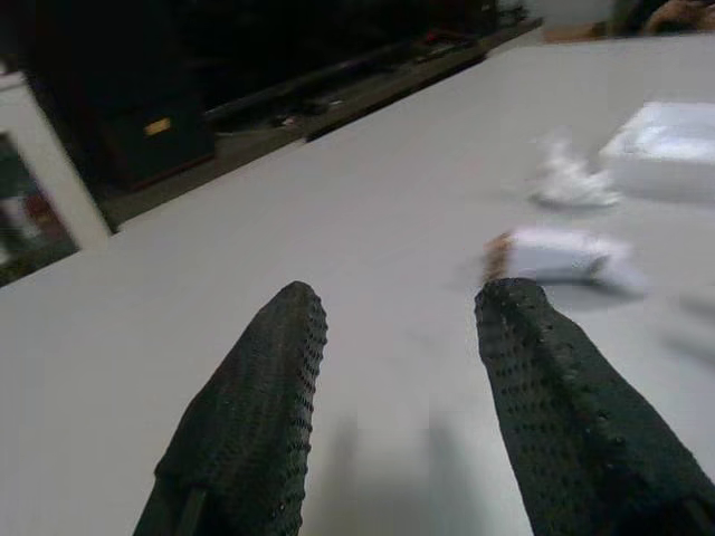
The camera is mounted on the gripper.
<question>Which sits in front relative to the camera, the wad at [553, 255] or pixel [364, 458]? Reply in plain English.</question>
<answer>Depth-wise, of the wad at [553, 255] and pixel [364, 458], the nearer is pixel [364, 458].</answer>
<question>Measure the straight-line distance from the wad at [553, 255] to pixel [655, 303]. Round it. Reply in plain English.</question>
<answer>Taking depth into account, the wad at [553, 255] and pixel [655, 303] are 6 cm apart.</answer>
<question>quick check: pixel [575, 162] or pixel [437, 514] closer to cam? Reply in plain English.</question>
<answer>In the comparison between pixel [575, 162] and pixel [437, 514], the closer to the camera is pixel [437, 514].</answer>
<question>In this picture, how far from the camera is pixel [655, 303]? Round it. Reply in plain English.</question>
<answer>From where the picture was taken, pixel [655, 303] is about 26 cm away.</answer>
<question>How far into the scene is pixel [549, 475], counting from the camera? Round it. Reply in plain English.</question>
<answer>Pixel [549, 475] appears at a camera distance of 7 cm.</answer>
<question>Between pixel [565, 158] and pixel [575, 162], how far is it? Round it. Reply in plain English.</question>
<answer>The segment joining pixel [575, 162] and pixel [565, 158] has a length of 2 cm.</answer>
